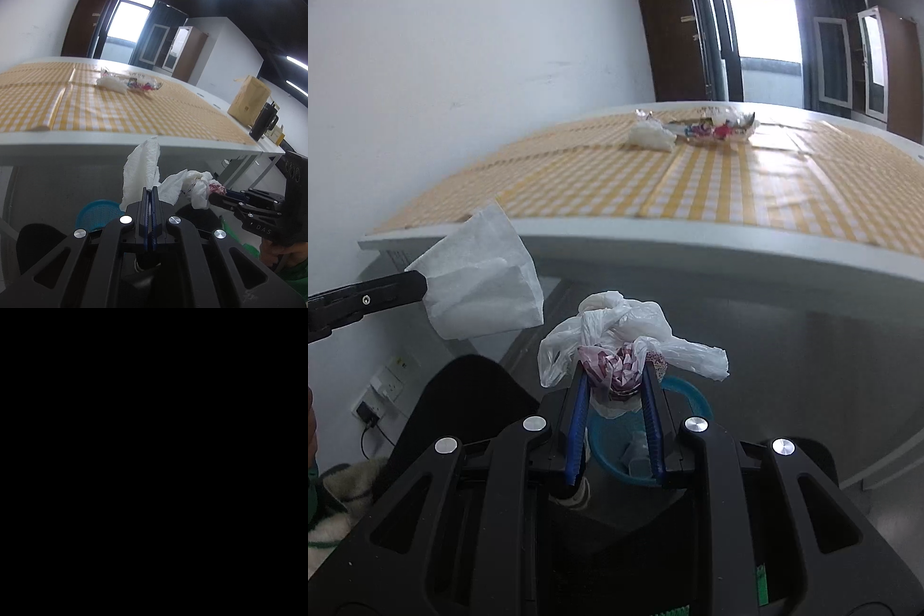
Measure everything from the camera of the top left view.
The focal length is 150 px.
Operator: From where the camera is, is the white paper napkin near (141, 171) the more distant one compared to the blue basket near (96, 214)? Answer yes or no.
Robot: No
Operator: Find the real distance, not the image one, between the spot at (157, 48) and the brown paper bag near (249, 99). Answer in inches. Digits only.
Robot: 119.6
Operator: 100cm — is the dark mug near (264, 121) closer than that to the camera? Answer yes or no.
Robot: Yes
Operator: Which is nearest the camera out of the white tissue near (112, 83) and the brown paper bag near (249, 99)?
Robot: white tissue
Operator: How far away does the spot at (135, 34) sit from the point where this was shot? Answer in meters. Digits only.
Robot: 2.770
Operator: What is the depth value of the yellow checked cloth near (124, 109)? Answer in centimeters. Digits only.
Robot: 30.8
